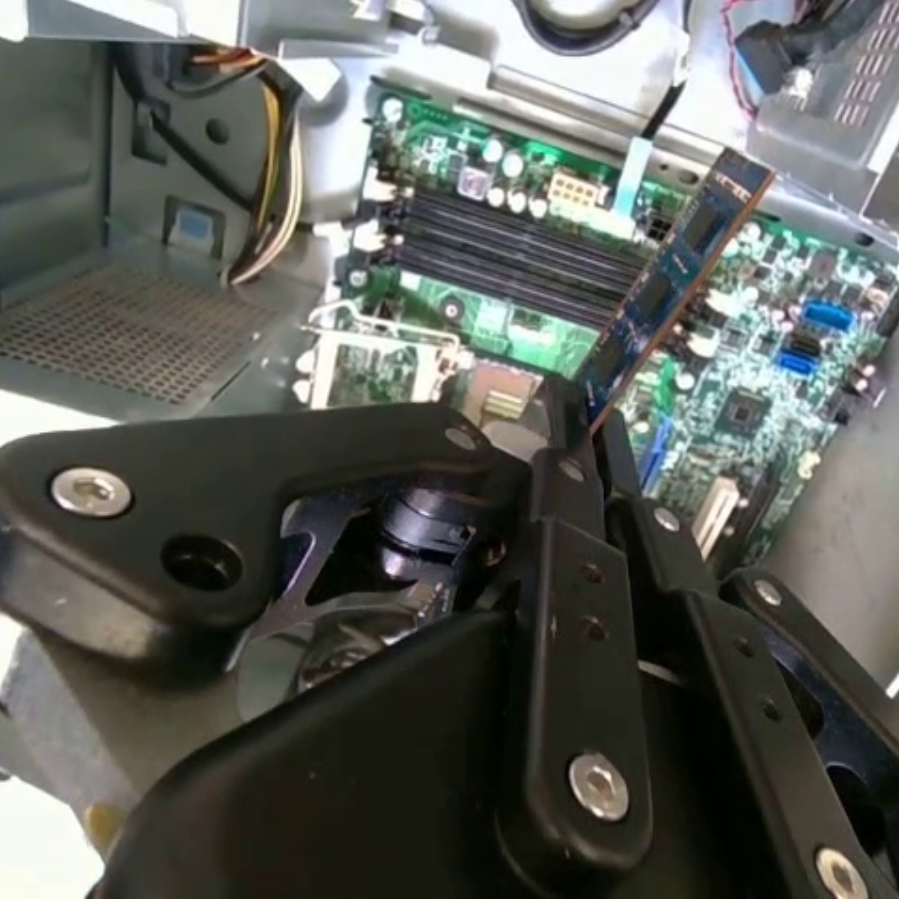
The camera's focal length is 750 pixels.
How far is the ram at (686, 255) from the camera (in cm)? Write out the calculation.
Real size ≈ 5.6 cm
Edge pixels: (589, 398), (751, 160)
Size in pixels = √((751 - 589)² + (398 - 160)²) = 288 px
Depth = focal length · real size / size in pixels = 750 · 5.6 / 288 = 14.6 cm
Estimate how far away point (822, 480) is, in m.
0.368
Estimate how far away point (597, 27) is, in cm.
29.3
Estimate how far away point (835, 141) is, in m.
0.215
